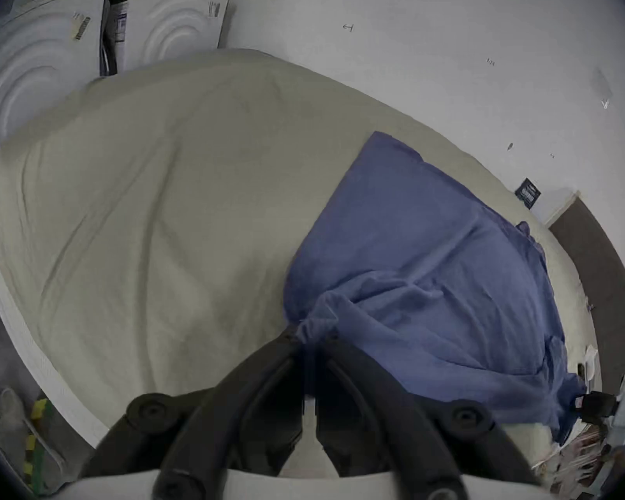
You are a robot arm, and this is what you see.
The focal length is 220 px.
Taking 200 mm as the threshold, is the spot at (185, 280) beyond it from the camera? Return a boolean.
False

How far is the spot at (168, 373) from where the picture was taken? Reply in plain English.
In this image, the depth of the spot at (168, 373) is roughly 111 mm.

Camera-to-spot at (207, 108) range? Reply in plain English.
The distance from the camera to the spot at (207, 108) is 290 mm.

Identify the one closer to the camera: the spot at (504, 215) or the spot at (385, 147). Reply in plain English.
Looking at the spot at (504, 215) and the spot at (385, 147), what sits nearer the lens is the spot at (385, 147).

